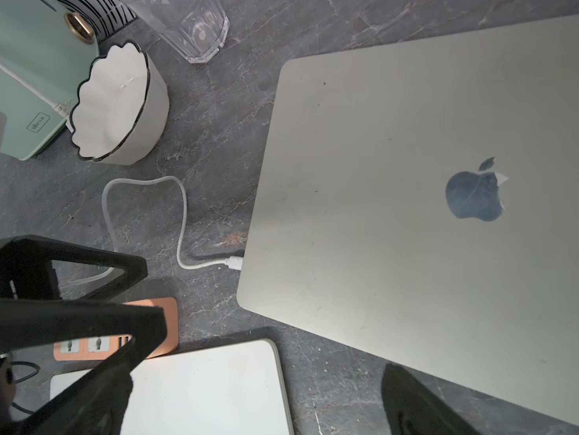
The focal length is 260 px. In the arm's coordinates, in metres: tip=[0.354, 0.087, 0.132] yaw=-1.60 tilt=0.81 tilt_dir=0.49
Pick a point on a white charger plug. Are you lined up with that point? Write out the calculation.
White charger plug: at (234, 263)
Going straight down, the gripper lands at: (328, 335)
Error right in the image: about -0.082 m
Error up in the image: about 0.051 m
Image right, in the arm's axes = (cos(yaw), sin(yaw)) = (cos(-1.60), sin(-1.60)) = (-0.029, -1.000)
Image up, in the arm's axes = (-sin(yaw), cos(yaw)) = (1.000, -0.029)
Move = error right * image right + error up * image up = -0.082 * (-0.029, -1.000) + 0.051 * (1.000, -0.029) = (0.053, 0.081) m
New position = tip + move = (0.354, 0.087) + (0.053, 0.081) = (0.407, 0.168) m
Length of the move = sqrt(0.053^2 + 0.081^2) = 0.097 m
Lined up (within 0.02 m)? 0.097 >= 0.02, so no
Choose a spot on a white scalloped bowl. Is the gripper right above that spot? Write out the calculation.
White scalloped bowl: at (115, 110)
Going straight down, the gripper lands at: (328, 335)
Error right in the image: about -0.274 m
Error up in the image: about 0.251 m
Image right, in the arm's axes = (cos(yaw), sin(yaw)) = (cos(-1.60), sin(-1.60)) = (-0.029, -1.000)
Image up, in the arm's axes = (-sin(yaw), cos(yaw)) = (1.000, -0.029)
Move = error right * image right + error up * image up = -0.274 * (-0.029, -1.000) + 0.251 * (1.000, -0.029) = (0.259, 0.267) m
New position = tip + move = (0.354, 0.087) + (0.259, 0.267) = (0.613, 0.354) m
Length of the move = sqrt(0.259^2 + 0.267^2) = 0.372 m
Lined up (within 0.02 m)? 0.372 >= 0.02, so no
